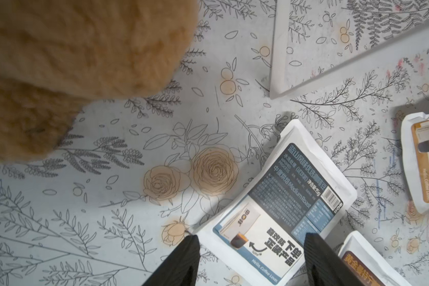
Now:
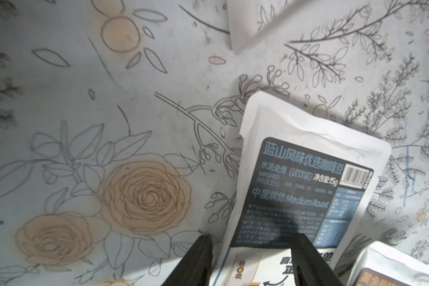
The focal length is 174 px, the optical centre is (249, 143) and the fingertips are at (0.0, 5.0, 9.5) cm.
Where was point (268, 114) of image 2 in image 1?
[297, 132]
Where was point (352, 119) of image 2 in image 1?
[338, 151]
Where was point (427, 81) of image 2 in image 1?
[386, 138]
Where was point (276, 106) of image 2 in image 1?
[301, 130]
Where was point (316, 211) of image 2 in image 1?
[301, 205]
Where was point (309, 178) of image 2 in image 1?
[305, 179]
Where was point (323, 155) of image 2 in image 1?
[317, 171]
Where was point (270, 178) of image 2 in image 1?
[286, 165]
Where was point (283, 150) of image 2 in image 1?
[298, 154]
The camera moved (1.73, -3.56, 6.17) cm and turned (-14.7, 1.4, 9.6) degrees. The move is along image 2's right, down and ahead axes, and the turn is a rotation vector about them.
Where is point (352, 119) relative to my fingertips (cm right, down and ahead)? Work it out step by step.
In image 1: (338, 151)
Lens distortion: small
Without the rotation = (338, 151) rotated by (14.7, -1.4, -9.6) degrees = (332, 91)
Parallax in y = 91 - 119 = -28 px
Pixels from centre = 91 - 143 = -52 px
Depth = (focal length × move down - pixels from centre × move ahead) / parallax = (174 × (-3.56) - (-52) × 6.17) / (-28) = (-619.44 - (-320.84)) / (-28) = -298.6 / (-28) = 10.7 cm
Right of the camera = (x - centre x) × depth / focal length = (352 - 249) × 10.7 / 174 = 6.3 cm
Down from the camera = (y - centre y) × depth / focal length = (119 - 143) × 10.7 / 174 = -1.5 cm
Offset = (right, down, depth) - fingertips = (6.3, -1.5, 10.7) - (0.0, 5.0, 9.5) = (6.3, -6.5, 1.2) cm
Would the fingertips close on that exact spot? no
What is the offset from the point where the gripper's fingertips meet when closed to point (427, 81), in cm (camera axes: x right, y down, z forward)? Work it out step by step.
In image 1: (386, 138)
Lens distortion: small
Without the rotation = (386, 138) rotated by (14.7, -1.4, -9.6) degrees = (380, 69)
Parallax in x = 380 - 427 = -47 px
Pixels from centre = 380 - 249 = 131 px
Depth = (focal length × move right - pixels from centre × move ahead) / parallax = (174 × 1.73 - 131 × 6.17) / (-47) = (301.02 - 808.27) / (-47) = -507.25 / (-47) = 10.8 cm
Right of the camera ≈ 11.1 cm
Down from the camera ≈ -3.6 cm
Offset = (right, down, depth) - fingertips = (11.1, -3.6, 10.8) - (0.0, 5.0, 9.5) = (11.1, -8.6, 1.3) cm
Would the fingertips close on that exact spot? no
